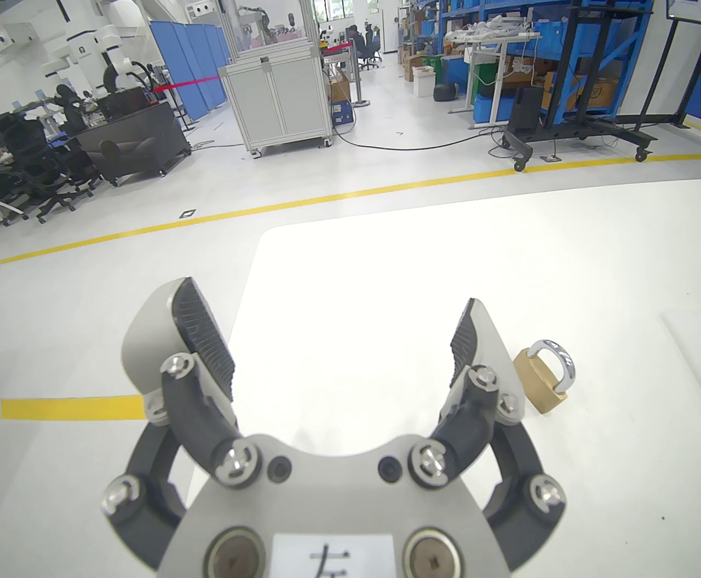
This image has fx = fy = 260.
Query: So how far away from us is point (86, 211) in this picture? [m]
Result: 2.684 m
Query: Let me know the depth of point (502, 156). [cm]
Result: 209.2 cm
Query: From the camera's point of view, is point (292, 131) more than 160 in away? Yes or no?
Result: no
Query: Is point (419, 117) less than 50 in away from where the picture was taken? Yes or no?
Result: no
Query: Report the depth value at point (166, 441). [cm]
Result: 7.7 cm
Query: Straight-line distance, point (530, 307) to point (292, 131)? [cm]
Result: 315.9 cm
